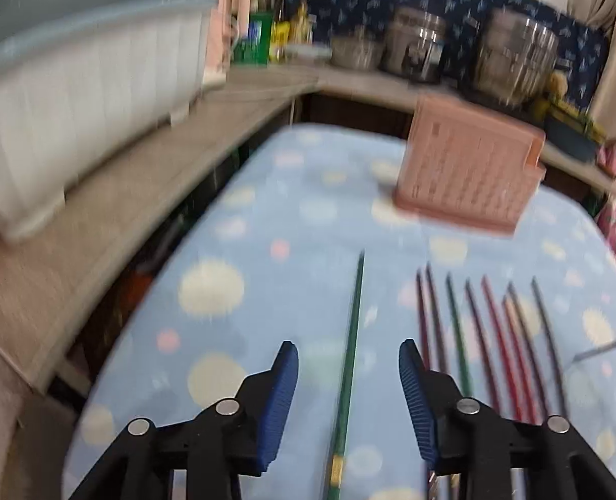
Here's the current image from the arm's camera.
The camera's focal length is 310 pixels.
Out of point (303, 192) and the green chopstick at (346, 383), the one further from the camera is point (303, 192).
From the look of it, the desk at (256, 241) is 32.1 cm from the camera.
The distance between the lens and point (265, 32) is 68.3 cm.
Of point (551, 178) and point (143, 166), the camera is closer to point (143, 166).
The vector from the desk at (256, 241) to the green chopstick at (346, 383) has a length of 17.2 cm.
